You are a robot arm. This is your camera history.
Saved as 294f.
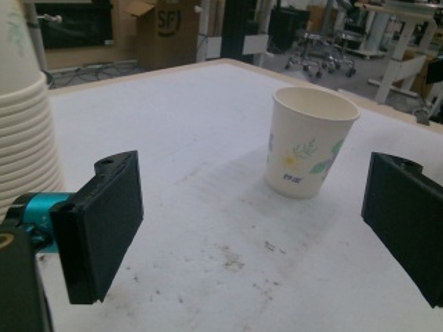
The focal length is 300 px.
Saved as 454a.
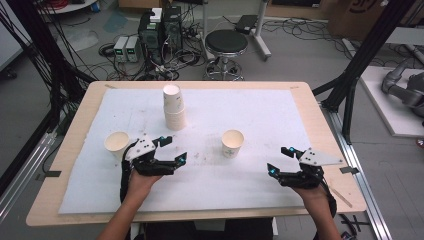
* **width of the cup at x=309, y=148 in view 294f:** 58 mm
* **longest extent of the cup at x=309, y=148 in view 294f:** 96 mm
